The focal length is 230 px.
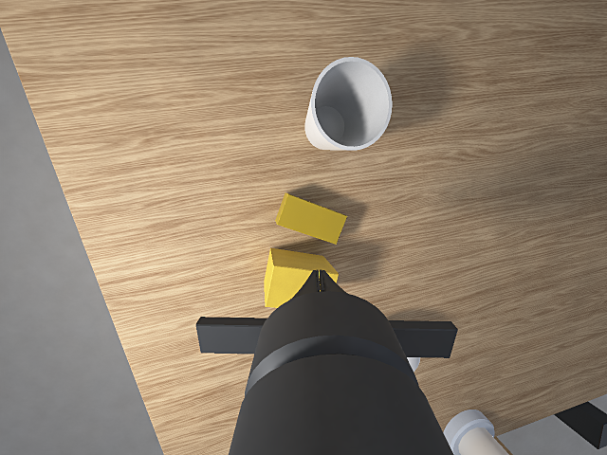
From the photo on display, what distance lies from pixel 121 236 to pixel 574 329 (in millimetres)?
736

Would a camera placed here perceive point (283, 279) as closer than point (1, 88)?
Yes

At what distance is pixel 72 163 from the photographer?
0.727 feet

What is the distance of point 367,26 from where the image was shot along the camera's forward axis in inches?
9.74

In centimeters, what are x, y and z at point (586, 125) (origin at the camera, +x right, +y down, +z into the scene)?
(41.3, -14.9, 32.9)

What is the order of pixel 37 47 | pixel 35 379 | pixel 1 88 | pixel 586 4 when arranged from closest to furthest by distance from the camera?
pixel 37 47
pixel 586 4
pixel 1 88
pixel 35 379

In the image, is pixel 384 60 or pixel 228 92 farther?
pixel 384 60

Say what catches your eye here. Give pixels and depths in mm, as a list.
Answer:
- cup (348, 106): 237 mm
- box (290, 274): 223 mm
- block (310, 219): 249 mm

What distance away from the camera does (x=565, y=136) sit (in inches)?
12.85

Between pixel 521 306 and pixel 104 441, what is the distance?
1.984 meters

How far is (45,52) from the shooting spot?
0.202 meters

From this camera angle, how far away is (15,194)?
0.946 meters

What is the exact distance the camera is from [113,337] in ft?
3.731

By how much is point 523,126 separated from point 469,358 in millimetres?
366

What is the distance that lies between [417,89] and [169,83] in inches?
10.86

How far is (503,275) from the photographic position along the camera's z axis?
0.356m

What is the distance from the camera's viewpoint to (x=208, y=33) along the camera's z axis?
22.1cm

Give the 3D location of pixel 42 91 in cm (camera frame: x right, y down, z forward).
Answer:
(-23.9, -12.5, 20.6)
